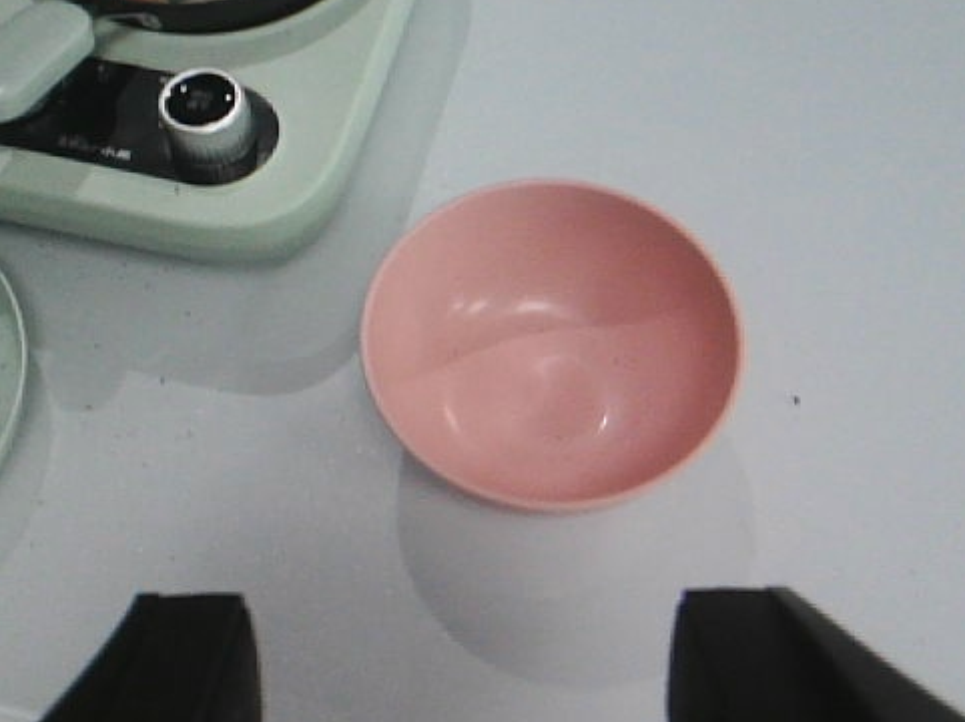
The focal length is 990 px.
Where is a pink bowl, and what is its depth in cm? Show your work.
Position in the image: (552, 339)
Edges: (404, 440), (696, 245)
Apparent size = √((696 − 404)² + (440 − 245)²) = 351 px
Real size ≈ 12.8 cm
Depth = focal length × real size / apparent size = 990 × 12.8 / 351 = 36.1 cm
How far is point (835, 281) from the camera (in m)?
0.42
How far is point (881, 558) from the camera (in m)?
0.37
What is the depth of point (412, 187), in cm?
44.8
